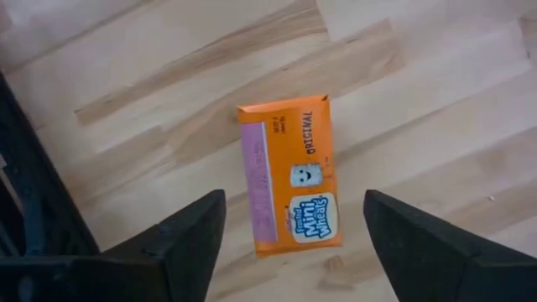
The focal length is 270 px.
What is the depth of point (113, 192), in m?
0.261
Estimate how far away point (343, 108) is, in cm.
23.7
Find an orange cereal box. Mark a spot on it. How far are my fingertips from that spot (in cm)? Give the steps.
Where the fingertips would meet: pixel (296, 201), depth ~ 11.0 cm
Orange cereal box: pixel (289, 175), depth ~ 12.0 cm
Ahead = object depth - fingertip depth = 12.0 - 11.0 = 1.0 cm
Right of the fingertips ~ -0.2 cm
Down from the fingertips ~ -0.9 cm
Total distance = sqrt(ahead**2 + right**2 + down**2) = sqrt(1.0**2 + (-0.2)**2 + (-0.9)**2) = 1.4 cm
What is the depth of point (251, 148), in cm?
12.2
